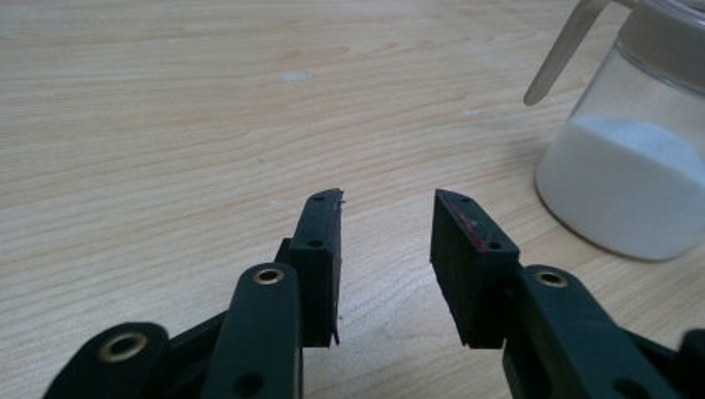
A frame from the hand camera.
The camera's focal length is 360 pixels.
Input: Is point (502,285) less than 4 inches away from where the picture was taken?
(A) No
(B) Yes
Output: (B) Yes
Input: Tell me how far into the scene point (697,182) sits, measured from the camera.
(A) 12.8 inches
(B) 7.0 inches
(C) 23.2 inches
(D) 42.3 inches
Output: (B) 7.0 inches
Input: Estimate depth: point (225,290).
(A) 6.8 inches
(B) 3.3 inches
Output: (A) 6.8 inches
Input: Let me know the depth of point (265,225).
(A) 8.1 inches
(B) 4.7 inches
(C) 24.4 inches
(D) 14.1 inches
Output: (A) 8.1 inches
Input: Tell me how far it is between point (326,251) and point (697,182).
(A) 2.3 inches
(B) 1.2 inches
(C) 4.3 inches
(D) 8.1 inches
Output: (D) 8.1 inches
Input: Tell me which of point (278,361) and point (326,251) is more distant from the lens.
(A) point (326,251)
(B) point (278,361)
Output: (A) point (326,251)
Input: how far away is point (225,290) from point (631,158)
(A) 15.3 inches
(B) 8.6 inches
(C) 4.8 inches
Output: (B) 8.6 inches
